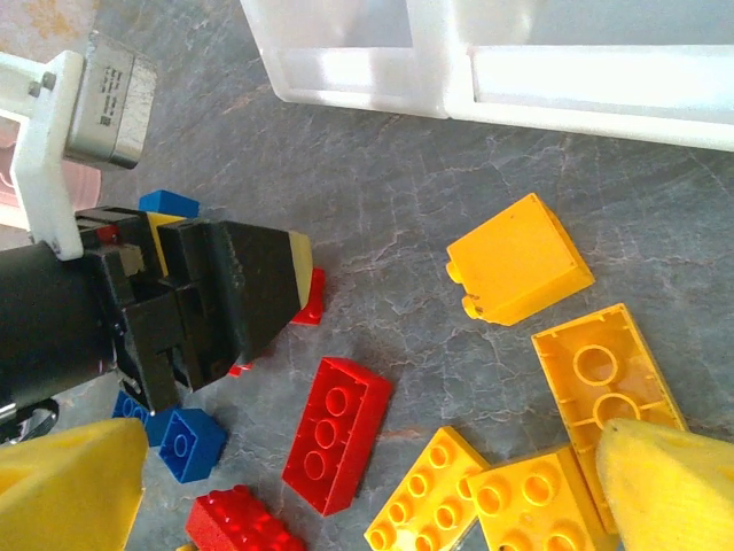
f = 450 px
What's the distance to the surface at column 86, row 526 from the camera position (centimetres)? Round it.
7 centimetres.
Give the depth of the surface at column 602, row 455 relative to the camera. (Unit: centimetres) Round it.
9 centimetres.
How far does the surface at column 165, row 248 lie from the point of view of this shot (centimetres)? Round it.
17 centimetres.
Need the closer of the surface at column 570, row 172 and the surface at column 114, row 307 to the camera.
The surface at column 114, row 307.
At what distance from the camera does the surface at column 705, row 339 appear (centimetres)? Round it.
15 centimetres.
